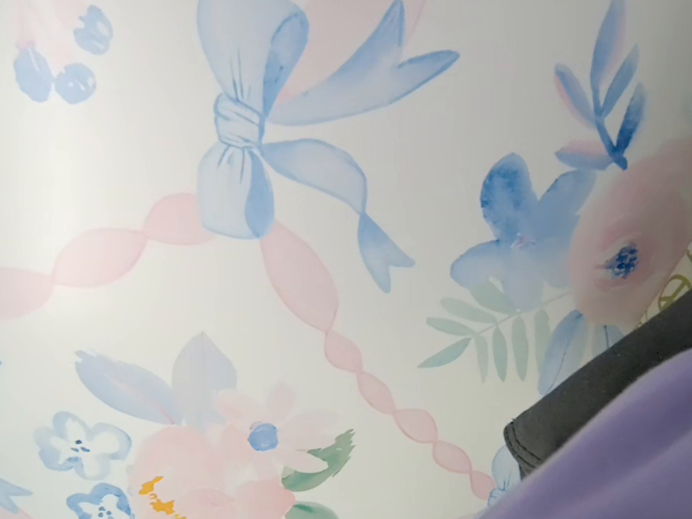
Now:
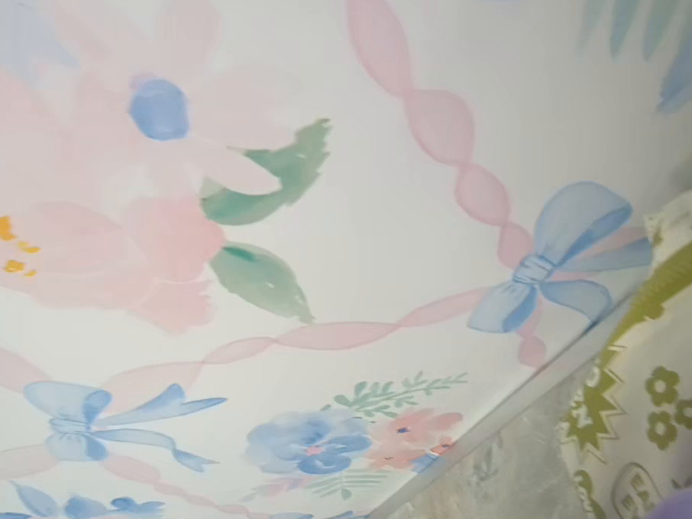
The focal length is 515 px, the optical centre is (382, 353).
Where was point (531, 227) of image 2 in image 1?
[489, 472]
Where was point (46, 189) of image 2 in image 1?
[198, 483]
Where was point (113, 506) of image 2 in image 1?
out of view
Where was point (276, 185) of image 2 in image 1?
[325, 466]
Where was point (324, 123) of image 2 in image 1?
[350, 431]
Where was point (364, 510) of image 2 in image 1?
out of view
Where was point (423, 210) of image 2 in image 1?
[415, 469]
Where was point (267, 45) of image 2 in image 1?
[319, 401]
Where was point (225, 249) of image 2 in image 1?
[295, 506]
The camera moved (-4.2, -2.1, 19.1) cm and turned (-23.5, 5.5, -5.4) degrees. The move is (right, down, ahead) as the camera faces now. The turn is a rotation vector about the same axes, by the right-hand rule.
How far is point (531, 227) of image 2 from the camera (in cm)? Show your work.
Match in image 1: (489, 472)
Lens distortion: small, but non-square pixels can throw off triangulation
Depth ≈ 33.4 cm
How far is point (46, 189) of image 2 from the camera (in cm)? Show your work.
Match in image 1: (198, 483)
Lens distortion: small, but non-square pixels can throw off triangulation
Depth ≈ 26.8 cm
